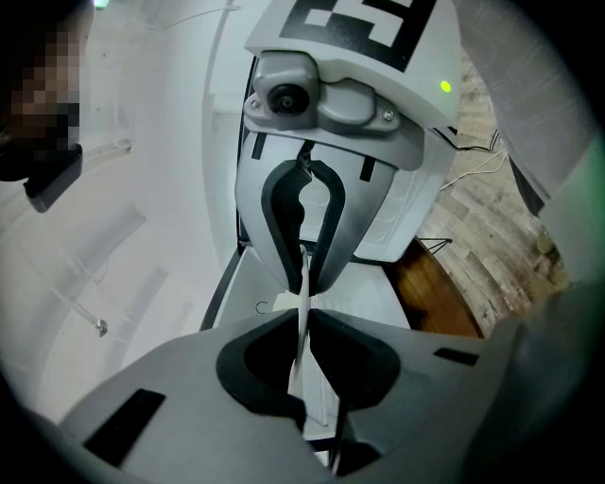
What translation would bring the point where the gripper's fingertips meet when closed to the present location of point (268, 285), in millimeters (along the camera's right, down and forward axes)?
(-120, 95, 349)

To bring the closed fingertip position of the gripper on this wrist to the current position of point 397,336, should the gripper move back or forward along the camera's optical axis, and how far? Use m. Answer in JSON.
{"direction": "back", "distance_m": 0.066}

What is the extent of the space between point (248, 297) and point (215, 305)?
16.9 centimetres

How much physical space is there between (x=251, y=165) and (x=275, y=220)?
0.151 feet

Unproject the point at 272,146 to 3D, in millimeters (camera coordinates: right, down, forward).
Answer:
(-22, -70, 93)

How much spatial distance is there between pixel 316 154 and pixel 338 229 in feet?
0.18

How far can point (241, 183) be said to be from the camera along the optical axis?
4.00 inches

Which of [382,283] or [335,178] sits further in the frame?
[382,283]

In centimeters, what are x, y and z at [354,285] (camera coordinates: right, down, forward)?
(17.7, 15.3, 46.5)

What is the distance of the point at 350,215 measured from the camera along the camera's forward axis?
0.313 feet

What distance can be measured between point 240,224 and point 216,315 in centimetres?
20.6

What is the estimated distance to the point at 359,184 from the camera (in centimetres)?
8.9

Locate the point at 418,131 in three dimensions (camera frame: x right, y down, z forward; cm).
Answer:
(7.7, -7.2, 6.6)

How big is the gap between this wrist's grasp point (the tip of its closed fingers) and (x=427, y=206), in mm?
331

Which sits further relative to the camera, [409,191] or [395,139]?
[409,191]

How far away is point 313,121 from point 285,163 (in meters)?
0.03

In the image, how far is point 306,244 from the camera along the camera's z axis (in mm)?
362

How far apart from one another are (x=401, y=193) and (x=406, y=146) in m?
0.28

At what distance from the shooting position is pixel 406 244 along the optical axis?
0.31 meters

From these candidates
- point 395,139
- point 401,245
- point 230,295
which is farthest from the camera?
point 401,245

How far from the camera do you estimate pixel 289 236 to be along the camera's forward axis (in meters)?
0.11

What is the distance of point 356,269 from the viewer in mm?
439

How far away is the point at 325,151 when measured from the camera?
87 mm

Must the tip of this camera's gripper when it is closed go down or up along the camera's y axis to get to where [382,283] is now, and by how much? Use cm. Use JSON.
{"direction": "down", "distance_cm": 7.6}

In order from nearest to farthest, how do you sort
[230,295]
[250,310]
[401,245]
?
[230,295]
[401,245]
[250,310]

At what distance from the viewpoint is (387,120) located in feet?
0.20

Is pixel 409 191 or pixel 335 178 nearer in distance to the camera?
pixel 335 178
